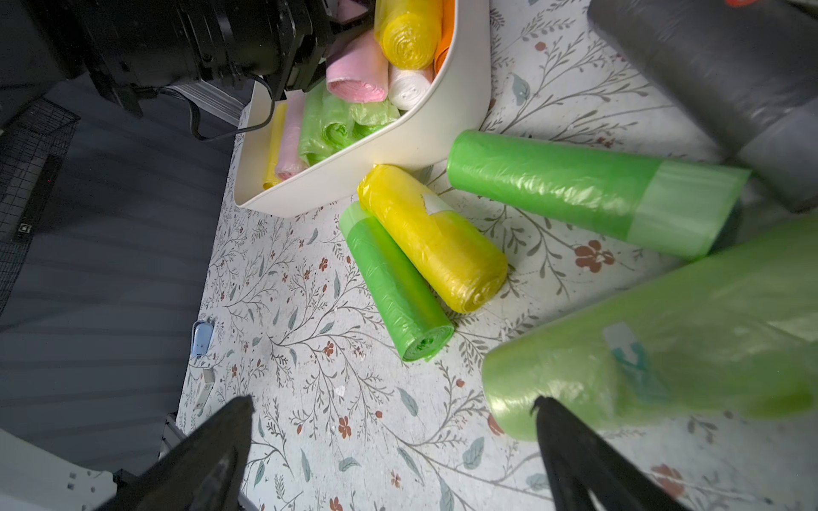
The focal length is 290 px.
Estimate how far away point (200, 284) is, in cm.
70.6
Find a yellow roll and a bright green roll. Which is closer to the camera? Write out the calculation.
Yellow roll: pixel (433, 238), depth ≈ 19.8 cm
Bright green roll: pixel (394, 287), depth ≈ 22.0 cm
Compare the depths: 19.8 < 22.0
Closer: yellow roll
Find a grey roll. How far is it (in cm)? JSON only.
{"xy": [708, 66], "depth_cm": 13.1}
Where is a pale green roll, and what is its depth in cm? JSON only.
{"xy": [664, 354], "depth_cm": 11.0}
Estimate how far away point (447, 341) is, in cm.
22.4
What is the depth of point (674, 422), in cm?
13.8
